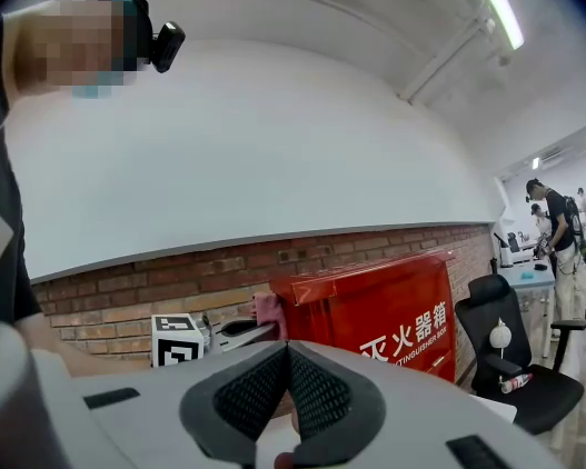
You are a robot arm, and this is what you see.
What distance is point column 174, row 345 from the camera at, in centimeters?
14.8 cm
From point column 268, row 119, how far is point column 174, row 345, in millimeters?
783 mm
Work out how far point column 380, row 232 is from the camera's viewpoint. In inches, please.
32.4 in
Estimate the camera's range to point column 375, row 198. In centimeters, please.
68.5 cm
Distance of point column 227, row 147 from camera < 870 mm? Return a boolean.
True
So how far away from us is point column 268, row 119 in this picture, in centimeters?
63.7 cm
